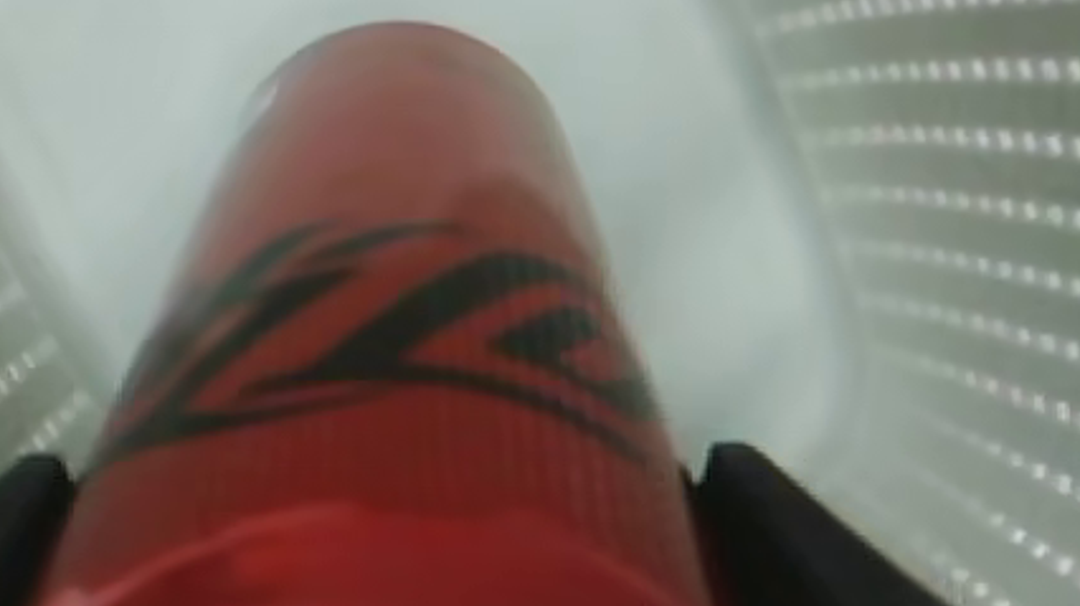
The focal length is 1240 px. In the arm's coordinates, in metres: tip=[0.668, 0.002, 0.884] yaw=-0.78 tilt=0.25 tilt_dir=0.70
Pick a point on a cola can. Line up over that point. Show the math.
Cola can: at (384, 366)
Where the gripper would land: (391, 554)
Gap right in the image ≈ -0.002 m
Gap up in the image ≈ 0.026 m
Image right, in the arm's axes = (cos(yaw), sin(yaw)) = (cos(-0.78), sin(-0.78)) = (0.711, -0.703)
Image up, in the arm's axes = (-sin(yaw), cos(yaw)) = (0.703, 0.711)
Move = gap right × image right + gap up × image up = -0.002 × (0.711, -0.703) + 0.026 × (0.703, 0.711) = (0.017, 0.020) m
Target = tip + move = (0.668, 0.002) + (0.017, 0.020) = (0.685, 0.022) m
Distance to move = √(0.017² + 0.020²) = 0.026 m
Lined up before moving (within 0.02 m)? 0.026 ≥ 0.02, so no
